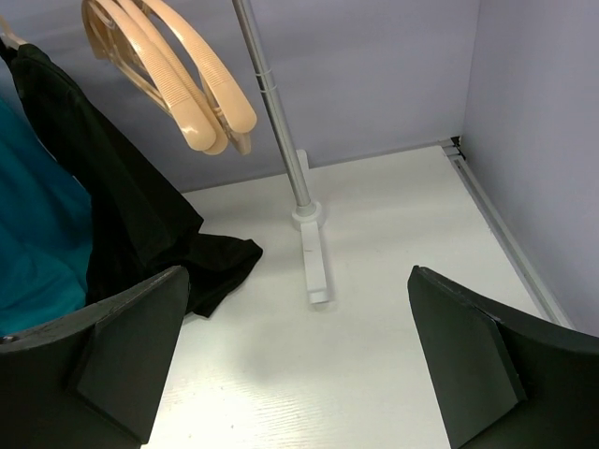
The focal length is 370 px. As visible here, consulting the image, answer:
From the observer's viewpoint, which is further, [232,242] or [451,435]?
[232,242]

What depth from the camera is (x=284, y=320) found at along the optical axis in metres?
0.531

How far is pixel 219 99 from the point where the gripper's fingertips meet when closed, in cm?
21.0

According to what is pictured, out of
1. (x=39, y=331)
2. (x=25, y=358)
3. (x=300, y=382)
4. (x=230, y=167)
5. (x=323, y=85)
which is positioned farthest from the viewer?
(x=230, y=167)

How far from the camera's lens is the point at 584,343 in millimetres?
71

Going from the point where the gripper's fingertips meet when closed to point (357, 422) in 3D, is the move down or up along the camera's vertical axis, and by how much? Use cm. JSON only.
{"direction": "down", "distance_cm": 20.8}

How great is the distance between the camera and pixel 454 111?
732mm

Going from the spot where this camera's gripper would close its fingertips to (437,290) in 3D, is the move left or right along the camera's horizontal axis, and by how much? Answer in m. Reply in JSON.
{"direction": "right", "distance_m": 0.046}

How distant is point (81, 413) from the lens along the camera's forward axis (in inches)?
3.11

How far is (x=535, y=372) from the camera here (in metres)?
0.070

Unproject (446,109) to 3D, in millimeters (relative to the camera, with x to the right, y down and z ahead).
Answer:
(299, -225, 728)

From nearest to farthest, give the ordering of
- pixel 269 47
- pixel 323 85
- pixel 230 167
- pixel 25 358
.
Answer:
pixel 25 358 → pixel 269 47 → pixel 323 85 → pixel 230 167

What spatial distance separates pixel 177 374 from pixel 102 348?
467 mm

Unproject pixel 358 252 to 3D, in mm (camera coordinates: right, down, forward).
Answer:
(100, 47, 592)

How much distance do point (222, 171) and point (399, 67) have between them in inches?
16.15

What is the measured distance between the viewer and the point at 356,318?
0.511 meters

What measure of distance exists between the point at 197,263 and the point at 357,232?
0.872ft

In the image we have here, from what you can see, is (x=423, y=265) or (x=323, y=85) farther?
(x=323, y=85)

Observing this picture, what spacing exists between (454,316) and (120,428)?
0.096 meters

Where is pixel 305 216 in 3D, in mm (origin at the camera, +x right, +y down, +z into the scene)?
(16, -11, 635)

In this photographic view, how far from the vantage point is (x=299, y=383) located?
46.4 centimetres

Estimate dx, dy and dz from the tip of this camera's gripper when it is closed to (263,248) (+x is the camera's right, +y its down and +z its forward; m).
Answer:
(-0.056, 0.023, 0.487)

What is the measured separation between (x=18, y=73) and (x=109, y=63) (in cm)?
27.7

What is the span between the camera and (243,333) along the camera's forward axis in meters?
0.528

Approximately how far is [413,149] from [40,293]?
0.740m

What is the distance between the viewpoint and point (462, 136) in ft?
2.486

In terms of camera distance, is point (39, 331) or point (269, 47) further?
point (269, 47)
